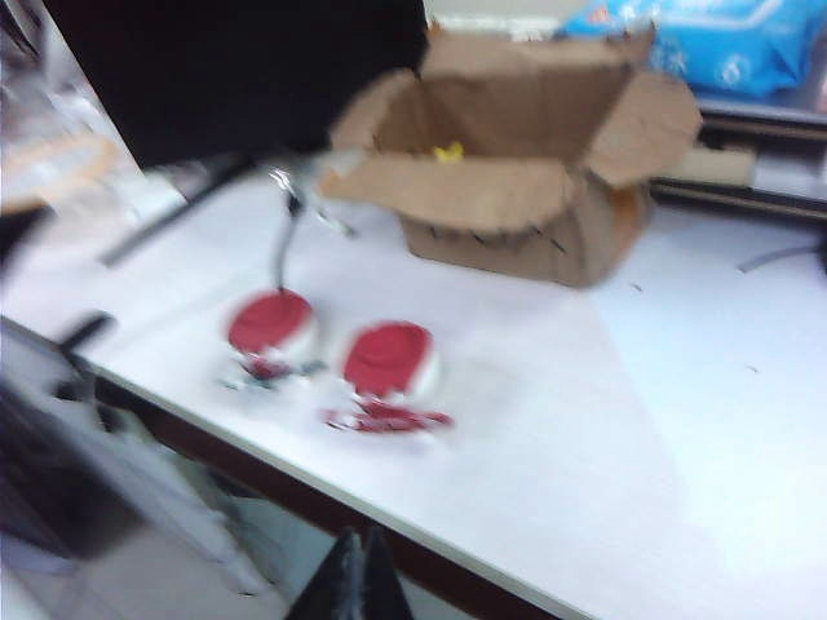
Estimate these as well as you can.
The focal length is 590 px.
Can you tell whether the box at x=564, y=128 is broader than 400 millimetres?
no

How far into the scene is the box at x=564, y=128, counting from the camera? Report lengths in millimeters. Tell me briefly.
493 millimetres or so.

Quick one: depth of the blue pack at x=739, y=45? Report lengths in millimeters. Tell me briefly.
434 millimetres from the camera.

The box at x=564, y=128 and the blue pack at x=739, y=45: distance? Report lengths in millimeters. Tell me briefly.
The distance is about 136 millimetres.

